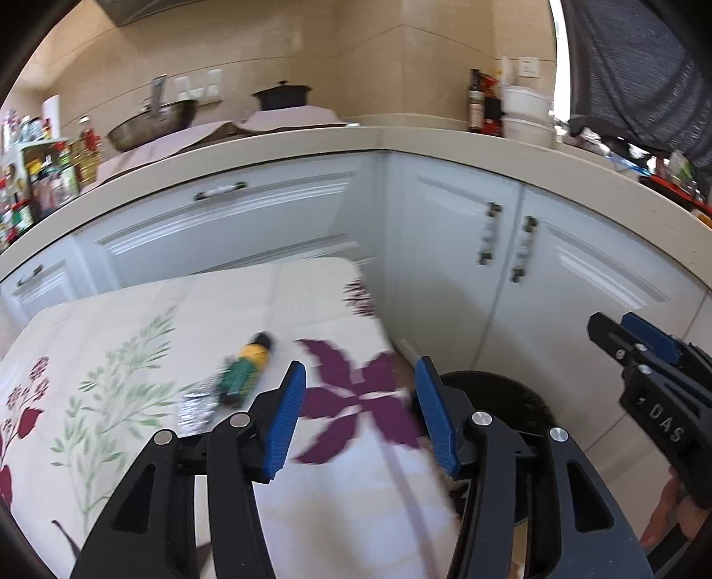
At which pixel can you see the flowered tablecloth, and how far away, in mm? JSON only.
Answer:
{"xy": [134, 356], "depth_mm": 215}

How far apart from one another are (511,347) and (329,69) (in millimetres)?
1216

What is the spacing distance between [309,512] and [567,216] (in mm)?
447

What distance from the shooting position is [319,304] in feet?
0.946

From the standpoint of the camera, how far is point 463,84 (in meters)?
0.664

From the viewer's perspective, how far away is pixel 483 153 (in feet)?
1.209

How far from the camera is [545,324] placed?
38.8 cm

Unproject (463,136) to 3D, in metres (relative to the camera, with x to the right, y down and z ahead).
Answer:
(0.178, -0.279, 0.387)

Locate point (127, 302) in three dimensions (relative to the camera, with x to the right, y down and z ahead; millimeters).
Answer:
(-348, 5, 298)

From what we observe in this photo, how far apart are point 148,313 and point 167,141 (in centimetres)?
48.3

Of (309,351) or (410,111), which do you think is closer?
(309,351)

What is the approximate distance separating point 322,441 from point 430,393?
0.334 feet

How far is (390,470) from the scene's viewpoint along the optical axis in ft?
0.472

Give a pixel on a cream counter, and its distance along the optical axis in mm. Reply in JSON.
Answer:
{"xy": [356, 143], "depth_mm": 573}

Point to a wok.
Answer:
(151, 120)

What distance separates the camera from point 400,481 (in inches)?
5.42

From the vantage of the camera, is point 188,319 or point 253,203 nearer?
point 188,319

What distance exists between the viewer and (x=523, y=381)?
45.7 cm

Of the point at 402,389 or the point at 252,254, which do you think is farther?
the point at 252,254

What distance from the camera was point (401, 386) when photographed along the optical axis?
20.4 centimetres
